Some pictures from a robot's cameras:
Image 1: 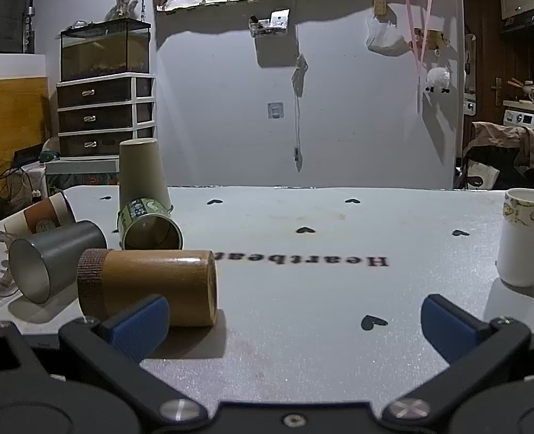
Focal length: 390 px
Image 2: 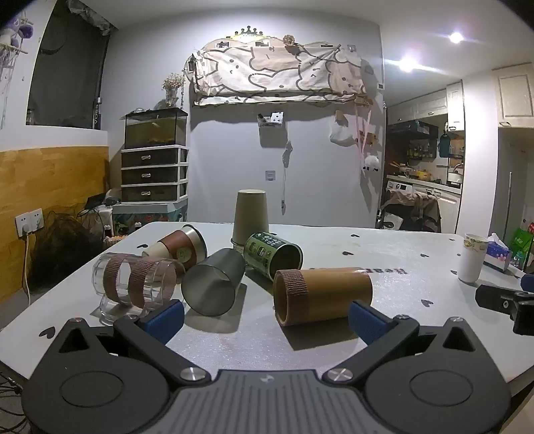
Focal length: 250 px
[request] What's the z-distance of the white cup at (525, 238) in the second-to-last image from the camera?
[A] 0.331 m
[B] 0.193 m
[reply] [A] 0.331 m
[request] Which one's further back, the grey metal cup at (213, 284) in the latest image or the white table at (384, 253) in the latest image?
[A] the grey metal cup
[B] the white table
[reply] [B] the white table
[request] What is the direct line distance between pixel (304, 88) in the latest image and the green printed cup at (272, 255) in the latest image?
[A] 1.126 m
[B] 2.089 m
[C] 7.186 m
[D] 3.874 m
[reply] [A] 1.126 m
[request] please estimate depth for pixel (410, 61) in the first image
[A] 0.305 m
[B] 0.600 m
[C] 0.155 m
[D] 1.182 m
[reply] [D] 1.182 m
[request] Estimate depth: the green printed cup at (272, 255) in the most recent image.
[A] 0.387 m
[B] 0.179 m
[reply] [A] 0.387 m
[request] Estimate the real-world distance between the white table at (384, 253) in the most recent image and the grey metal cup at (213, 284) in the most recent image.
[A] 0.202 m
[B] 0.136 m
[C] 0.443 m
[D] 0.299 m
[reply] [C] 0.443 m
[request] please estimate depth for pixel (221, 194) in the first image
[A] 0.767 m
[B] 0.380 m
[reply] [A] 0.767 m
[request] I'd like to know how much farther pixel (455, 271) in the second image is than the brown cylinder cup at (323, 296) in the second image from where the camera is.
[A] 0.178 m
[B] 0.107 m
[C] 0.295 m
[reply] [A] 0.178 m
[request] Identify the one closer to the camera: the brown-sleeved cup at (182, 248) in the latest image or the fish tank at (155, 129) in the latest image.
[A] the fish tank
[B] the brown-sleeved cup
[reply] [B] the brown-sleeved cup
